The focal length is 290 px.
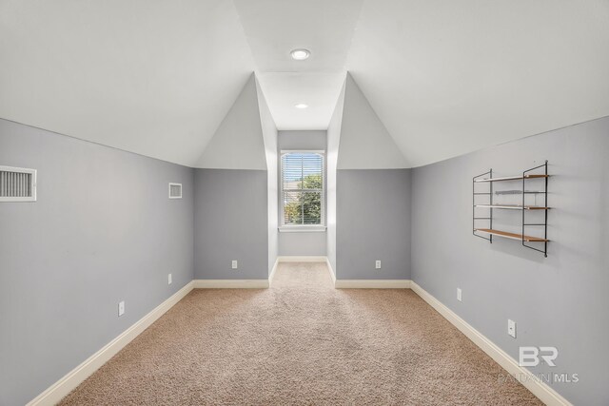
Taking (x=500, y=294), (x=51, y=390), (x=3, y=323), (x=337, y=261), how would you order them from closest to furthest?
(x=3, y=323), (x=51, y=390), (x=500, y=294), (x=337, y=261)

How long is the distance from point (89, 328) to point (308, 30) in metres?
2.85

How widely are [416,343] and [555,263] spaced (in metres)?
1.28

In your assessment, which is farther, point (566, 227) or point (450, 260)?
point (450, 260)

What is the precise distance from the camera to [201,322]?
2984mm

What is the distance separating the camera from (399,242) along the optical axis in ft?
13.3

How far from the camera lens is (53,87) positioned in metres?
1.56

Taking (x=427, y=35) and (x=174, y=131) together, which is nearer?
(x=427, y=35)

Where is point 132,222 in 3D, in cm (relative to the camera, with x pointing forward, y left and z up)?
(264, 157, -17)

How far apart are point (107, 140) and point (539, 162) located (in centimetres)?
308

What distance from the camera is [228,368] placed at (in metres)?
2.19

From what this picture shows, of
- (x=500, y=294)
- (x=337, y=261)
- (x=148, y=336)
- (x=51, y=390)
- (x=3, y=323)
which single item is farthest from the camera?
(x=337, y=261)

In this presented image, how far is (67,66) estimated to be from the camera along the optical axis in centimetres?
154

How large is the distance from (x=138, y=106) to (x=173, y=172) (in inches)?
52.7

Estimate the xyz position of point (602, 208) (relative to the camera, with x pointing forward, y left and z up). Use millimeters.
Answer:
(1508, -1560, -30)

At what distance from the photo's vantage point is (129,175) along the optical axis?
2584 mm

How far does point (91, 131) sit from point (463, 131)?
2877 millimetres

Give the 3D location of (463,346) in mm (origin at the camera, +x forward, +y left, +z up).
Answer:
(2482, -1373, -1237)

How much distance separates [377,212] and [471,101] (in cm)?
216

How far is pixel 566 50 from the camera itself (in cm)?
138

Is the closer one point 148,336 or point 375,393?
point 375,393

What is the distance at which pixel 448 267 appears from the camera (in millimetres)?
3062

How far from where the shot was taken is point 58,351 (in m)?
1.84
